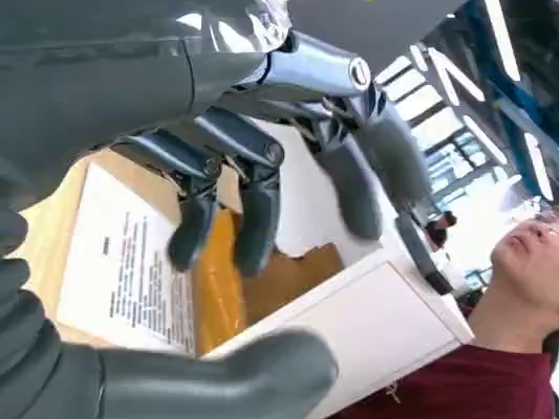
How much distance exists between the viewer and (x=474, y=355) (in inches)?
22.82

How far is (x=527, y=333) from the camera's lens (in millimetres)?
592

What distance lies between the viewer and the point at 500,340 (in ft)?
1.974

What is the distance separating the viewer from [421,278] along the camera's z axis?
1.215ft

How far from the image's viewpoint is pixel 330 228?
66.2cm

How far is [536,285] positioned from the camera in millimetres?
579
